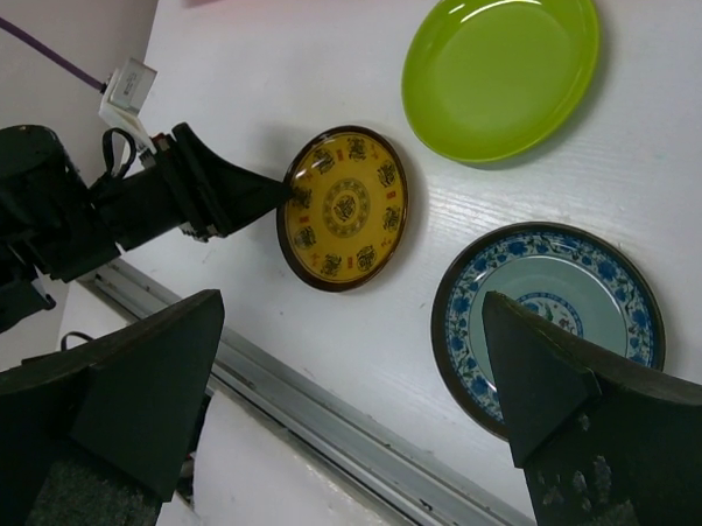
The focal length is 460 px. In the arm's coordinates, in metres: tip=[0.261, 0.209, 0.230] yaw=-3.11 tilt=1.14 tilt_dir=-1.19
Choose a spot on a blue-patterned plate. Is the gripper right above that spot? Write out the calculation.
Blue-patterned plate: pixel (556, 268)
Where the gripper would land: (544, 307)
Gap right in the picture ~ 0.011 m
Gap up in the picture ~ 0.026 m
Picture right, in the arm's axes = (cos(yaw), sin(yaw)) = (cos(-3.11), sin(-3.11)) = (-1.000, -0.032)
Picture up, in the arm's axes = (-sin(yaw), cos(yaw)) = (0.032, -1.000)
Move = gap right * picture right + gap up * picture up = 0.011 * (-1.000, -0.032) + 0.026 * (0.032, -1.000) = (-0.010, -0.026) m
New position = tip + move = (0.261, 0.209) + (-0.010, -0.026) = (0.251, 0.183) m
Length of the move = sqrt((-0.010)**2 + (-0.026)**2) = 0.028 m
Lined up (within 0.02 m)? 0.028 >= 0.02, so no
